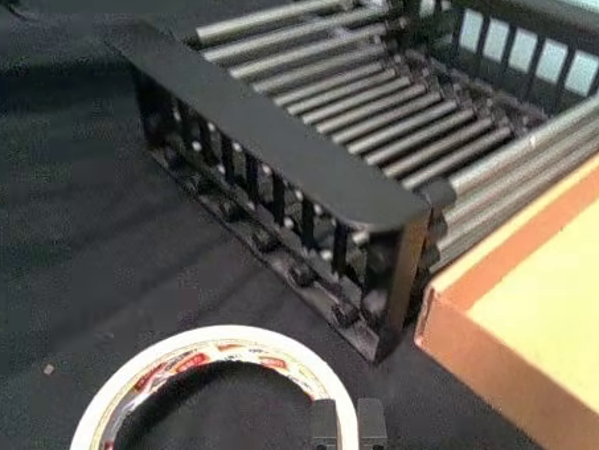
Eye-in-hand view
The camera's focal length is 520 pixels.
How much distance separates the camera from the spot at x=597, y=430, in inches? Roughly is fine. It's roughly 7 in from the lens.
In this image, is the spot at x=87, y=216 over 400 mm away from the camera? no
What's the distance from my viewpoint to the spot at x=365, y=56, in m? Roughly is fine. It's 0.42 m away.
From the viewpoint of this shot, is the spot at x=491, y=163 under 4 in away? no
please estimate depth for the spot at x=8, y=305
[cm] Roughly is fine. I'd say 26 cm.
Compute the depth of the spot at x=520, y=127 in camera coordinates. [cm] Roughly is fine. Its depth is about 37 cm.
